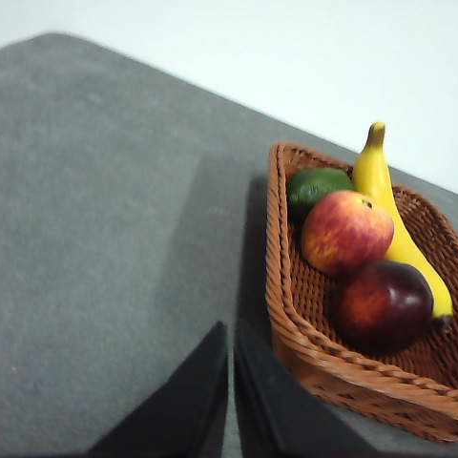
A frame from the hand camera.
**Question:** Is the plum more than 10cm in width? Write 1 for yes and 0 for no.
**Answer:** 0

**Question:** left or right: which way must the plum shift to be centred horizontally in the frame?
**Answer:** left

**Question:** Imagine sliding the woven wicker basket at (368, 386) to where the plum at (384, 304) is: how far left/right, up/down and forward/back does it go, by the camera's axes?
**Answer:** 2.9cm to the right, 3.1cm up, 6.0cm forward

